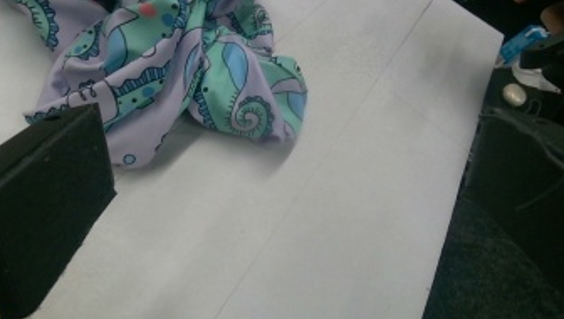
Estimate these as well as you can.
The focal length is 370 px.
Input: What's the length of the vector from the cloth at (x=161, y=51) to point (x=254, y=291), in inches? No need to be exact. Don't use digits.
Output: five inches
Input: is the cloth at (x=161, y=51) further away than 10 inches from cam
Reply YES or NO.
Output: NO
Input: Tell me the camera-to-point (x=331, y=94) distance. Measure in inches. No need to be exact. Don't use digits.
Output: twelve inches
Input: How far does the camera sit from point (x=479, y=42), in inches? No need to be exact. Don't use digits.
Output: eighteen inches
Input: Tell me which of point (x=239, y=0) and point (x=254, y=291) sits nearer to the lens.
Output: point (x=254, y=291)
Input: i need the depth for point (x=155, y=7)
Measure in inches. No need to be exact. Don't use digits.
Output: seven inches
